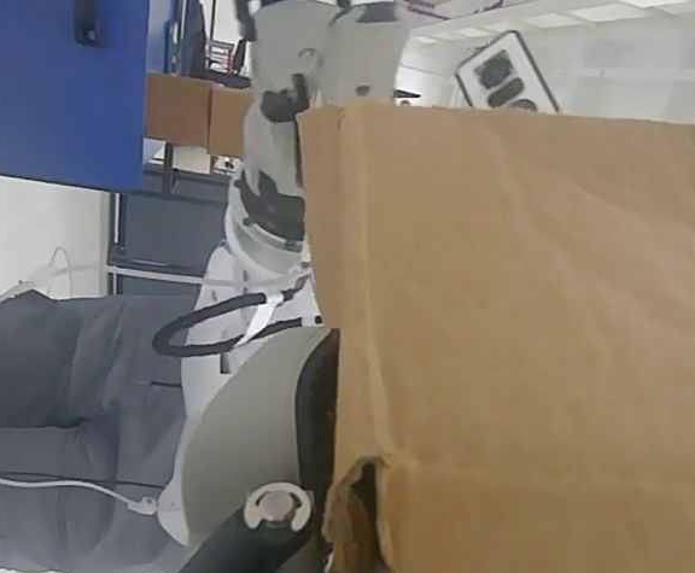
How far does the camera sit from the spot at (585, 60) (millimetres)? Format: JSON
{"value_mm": 6949}

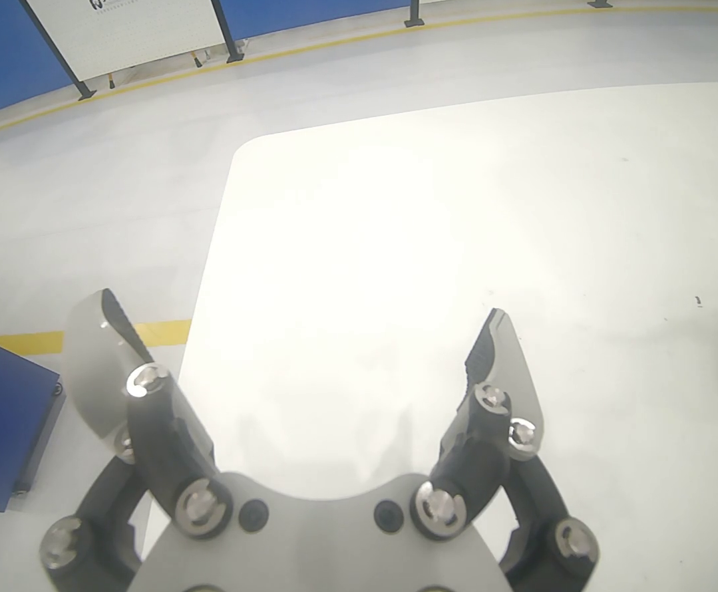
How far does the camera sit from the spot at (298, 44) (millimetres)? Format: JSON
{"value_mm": 2537}

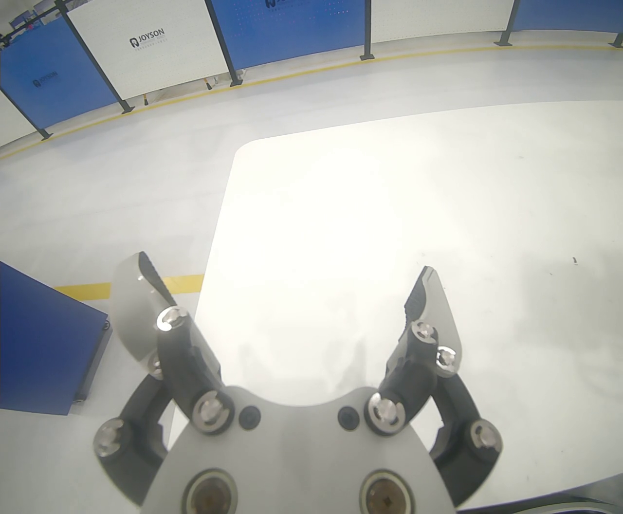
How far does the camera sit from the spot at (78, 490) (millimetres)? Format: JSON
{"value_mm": 768}

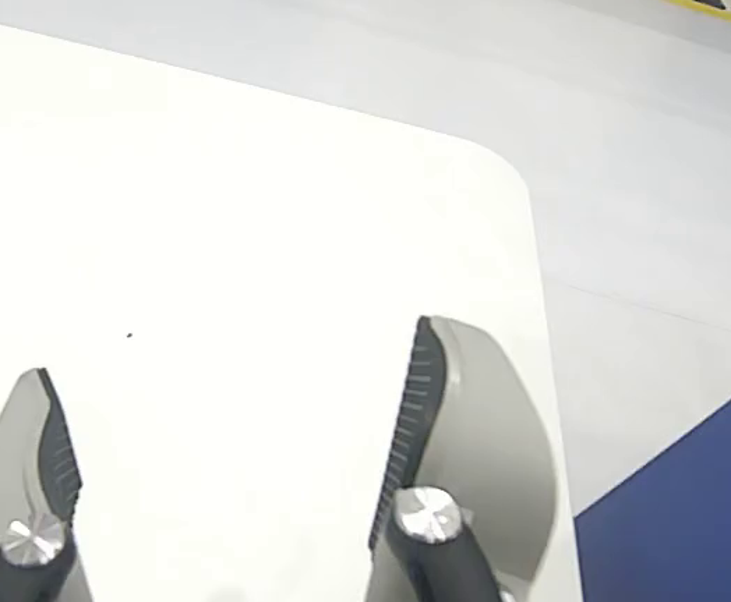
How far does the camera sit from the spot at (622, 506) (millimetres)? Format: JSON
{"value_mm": 371}

